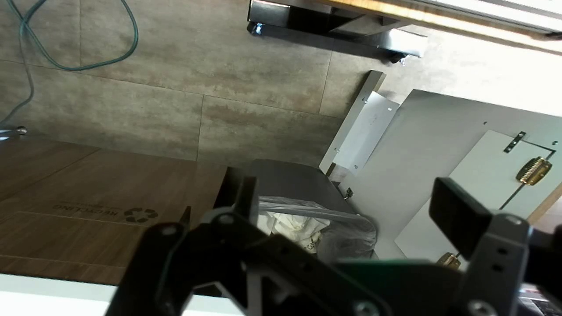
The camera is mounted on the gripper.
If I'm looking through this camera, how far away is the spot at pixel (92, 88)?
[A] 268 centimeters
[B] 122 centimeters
B
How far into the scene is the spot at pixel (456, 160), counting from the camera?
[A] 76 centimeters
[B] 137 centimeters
A
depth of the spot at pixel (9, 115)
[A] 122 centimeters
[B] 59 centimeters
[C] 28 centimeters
A
